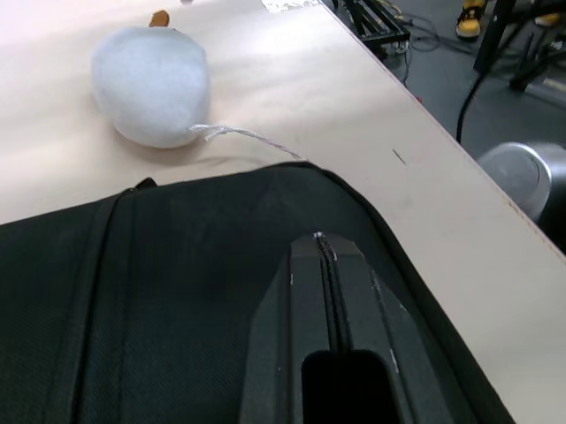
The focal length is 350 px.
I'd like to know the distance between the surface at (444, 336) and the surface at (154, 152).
About 0.171 meters.
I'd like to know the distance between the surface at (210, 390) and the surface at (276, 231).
About 0.052 meters.
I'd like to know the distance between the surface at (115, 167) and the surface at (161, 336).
About 0.122 meters.
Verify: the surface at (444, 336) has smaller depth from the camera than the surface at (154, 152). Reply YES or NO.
YES.
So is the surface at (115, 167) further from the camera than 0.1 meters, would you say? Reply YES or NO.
YES.
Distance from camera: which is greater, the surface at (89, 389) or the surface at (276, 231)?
The surface at (276, 231).
